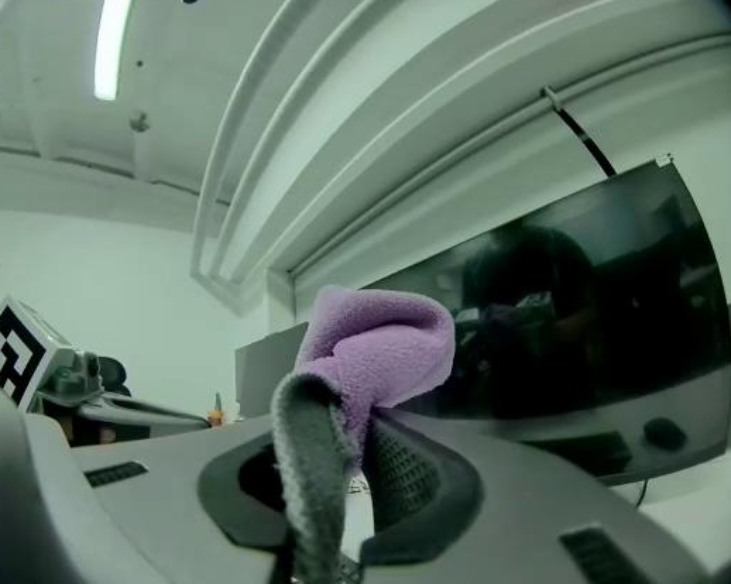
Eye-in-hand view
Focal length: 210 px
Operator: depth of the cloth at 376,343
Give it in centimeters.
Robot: 10.2
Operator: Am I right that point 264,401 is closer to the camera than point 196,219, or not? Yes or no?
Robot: yes
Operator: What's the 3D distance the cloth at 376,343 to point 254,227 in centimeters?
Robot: 172.4
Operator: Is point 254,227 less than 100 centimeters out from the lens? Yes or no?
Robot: no
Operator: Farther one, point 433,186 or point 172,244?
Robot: point 172,244
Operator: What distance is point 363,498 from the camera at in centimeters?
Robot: 37.5
